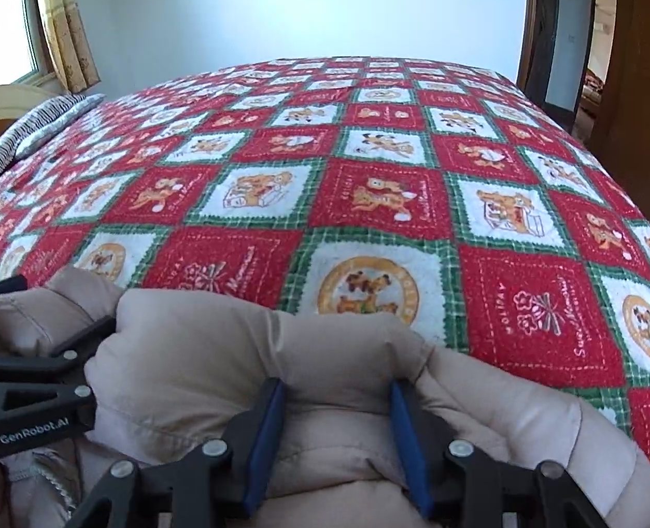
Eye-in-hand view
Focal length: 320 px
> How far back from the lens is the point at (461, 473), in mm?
59 millimetres
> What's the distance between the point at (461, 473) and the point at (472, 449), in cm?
1 centimetre
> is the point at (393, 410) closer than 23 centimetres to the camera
Yes
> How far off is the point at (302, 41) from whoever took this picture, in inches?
60 inches
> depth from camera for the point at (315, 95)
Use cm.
46 centimetres
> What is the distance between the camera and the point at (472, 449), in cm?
7 centimetres
